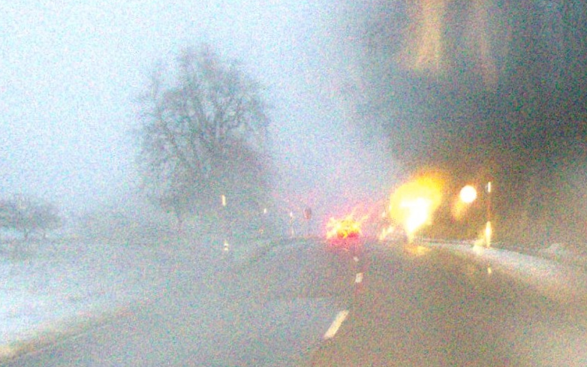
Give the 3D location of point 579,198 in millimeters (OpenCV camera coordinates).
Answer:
(10776, 525, 44927)

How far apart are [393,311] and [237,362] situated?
6750 millimetres

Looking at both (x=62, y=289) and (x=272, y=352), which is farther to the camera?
(x=62, y=289)

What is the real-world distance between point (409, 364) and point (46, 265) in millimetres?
26971

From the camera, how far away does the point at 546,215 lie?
50.6 metres

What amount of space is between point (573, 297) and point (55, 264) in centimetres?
2138

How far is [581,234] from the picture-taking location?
4250 centimetres

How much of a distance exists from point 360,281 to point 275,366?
15.4 meters

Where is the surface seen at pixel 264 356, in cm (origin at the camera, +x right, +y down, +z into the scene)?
(-31, 178, 1323)

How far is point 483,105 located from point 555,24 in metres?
10.8

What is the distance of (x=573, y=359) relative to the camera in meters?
12.7

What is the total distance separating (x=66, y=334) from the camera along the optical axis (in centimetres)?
1716

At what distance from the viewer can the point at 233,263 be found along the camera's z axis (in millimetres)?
40556

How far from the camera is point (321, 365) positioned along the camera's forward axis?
491 inches

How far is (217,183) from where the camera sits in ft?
135

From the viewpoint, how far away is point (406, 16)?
5177 centimetres

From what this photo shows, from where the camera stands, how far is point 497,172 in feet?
156

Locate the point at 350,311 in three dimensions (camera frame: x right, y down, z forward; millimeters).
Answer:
(924, 1963, 19494)

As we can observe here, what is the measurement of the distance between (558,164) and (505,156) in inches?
92.1
